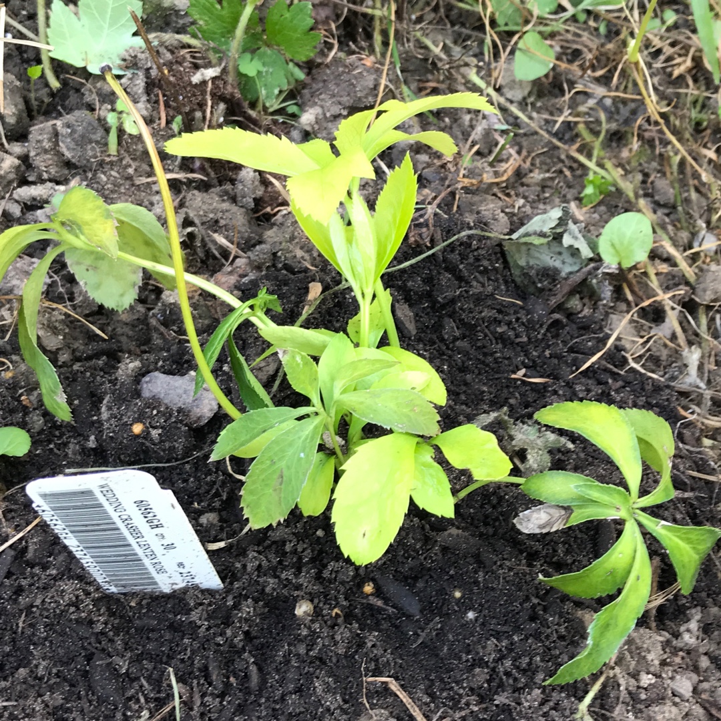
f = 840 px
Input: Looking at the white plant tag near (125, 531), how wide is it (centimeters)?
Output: 3.6
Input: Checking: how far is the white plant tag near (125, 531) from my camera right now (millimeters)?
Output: 257
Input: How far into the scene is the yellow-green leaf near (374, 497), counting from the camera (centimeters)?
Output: 23.8
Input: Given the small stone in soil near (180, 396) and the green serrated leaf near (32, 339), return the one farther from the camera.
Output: small stone in soil
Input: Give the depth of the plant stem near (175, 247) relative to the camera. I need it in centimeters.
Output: 24.0
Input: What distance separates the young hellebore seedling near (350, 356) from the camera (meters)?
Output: 0.257
